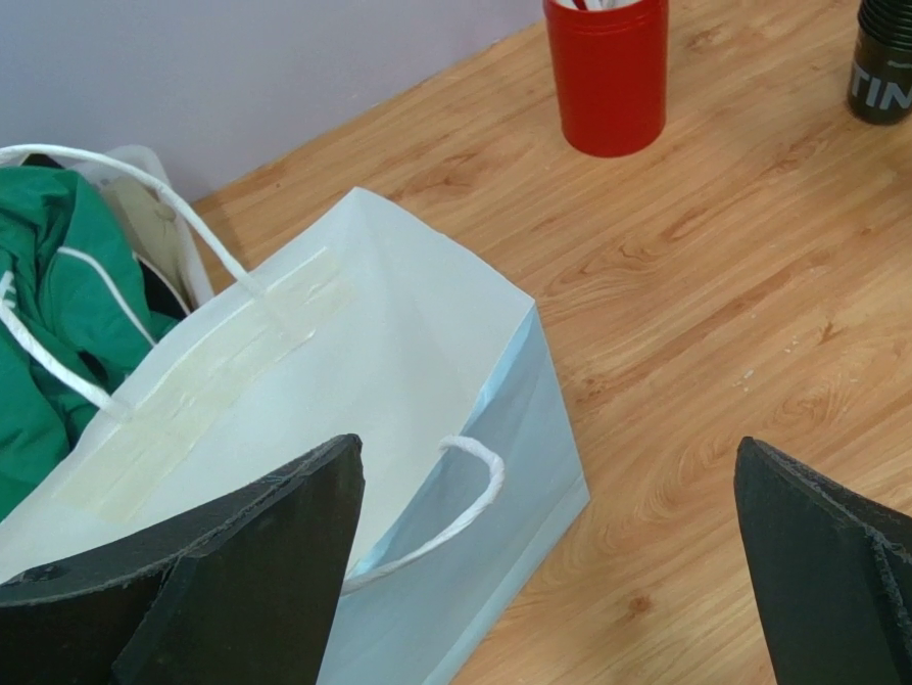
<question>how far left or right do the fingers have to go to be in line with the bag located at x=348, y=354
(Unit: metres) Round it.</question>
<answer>0.11 meters to the left, more or less.</answer>
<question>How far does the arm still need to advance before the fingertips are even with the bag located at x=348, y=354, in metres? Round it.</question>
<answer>The bag located at x=348, y=354: 0.16 meters.</answer>
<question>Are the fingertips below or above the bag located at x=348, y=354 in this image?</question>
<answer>The fingertips appear below the bag located at x=348, y=354 in the image.</answer>
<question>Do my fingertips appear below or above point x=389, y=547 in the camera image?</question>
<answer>In the camera image, the fingertips are above point x=389, y=547.</answer>
